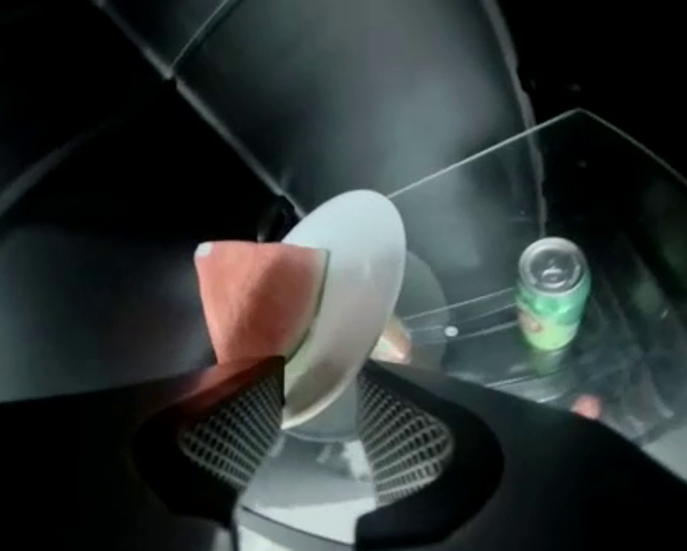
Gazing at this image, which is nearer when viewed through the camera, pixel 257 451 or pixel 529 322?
pixel 257 451

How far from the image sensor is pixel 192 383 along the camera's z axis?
0.07 metres

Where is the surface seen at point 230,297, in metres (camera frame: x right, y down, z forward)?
(-0.048, 0.010, 0.101)

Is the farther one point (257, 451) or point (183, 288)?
point (183, 288)

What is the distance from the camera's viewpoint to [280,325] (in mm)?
119

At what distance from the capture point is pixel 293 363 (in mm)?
126

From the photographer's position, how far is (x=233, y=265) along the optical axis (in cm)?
10.5

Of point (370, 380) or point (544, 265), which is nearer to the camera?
point (370, 380)

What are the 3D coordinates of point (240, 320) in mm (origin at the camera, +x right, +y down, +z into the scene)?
(-50, 23, 117)

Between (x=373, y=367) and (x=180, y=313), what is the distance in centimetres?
14.0

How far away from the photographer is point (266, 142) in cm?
22.1

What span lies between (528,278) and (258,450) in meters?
0.22

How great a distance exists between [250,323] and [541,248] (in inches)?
8.49

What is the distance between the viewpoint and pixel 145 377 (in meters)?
0.13

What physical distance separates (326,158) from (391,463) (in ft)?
0.79

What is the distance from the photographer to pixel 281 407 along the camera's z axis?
0.382 feet

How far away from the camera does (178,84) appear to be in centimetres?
16.8
